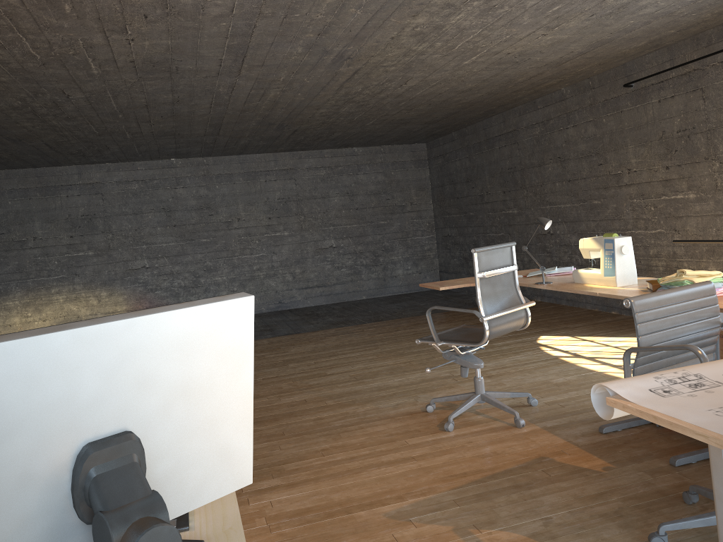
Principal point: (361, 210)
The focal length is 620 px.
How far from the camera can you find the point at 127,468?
0.81 metres

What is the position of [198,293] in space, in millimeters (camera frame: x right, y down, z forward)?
(-2580, 1324, 9880)

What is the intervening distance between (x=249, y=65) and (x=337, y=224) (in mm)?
5903

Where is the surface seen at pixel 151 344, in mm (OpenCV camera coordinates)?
(-287, 183, 852)

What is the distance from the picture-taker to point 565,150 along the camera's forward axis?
23.4 feet

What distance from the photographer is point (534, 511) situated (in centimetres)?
249

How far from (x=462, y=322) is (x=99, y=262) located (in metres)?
5.72

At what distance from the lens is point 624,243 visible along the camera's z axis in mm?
3377

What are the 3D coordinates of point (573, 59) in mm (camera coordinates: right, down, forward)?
(1946, -1384, 5716)

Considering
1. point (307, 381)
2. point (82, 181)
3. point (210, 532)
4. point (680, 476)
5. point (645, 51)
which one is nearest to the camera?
point (210, 532)

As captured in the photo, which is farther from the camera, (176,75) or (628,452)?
(176,75)

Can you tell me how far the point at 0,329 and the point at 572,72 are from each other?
8506mm

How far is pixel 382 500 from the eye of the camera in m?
2.73

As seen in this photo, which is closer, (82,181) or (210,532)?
(210,532)

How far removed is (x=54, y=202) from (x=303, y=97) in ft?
17.1

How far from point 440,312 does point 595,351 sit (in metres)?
2.92

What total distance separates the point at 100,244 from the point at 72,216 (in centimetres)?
59

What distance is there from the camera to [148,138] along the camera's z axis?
7709mm

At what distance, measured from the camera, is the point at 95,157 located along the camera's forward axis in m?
8.86

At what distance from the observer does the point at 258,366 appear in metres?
5.71

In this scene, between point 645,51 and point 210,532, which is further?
point 645,51

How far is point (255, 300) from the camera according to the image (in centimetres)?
1012

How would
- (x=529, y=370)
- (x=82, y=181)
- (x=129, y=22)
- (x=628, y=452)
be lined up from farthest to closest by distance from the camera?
(x=82, y=181), (x=529, y=370), (x=129, y=22), (x=628, y=452)
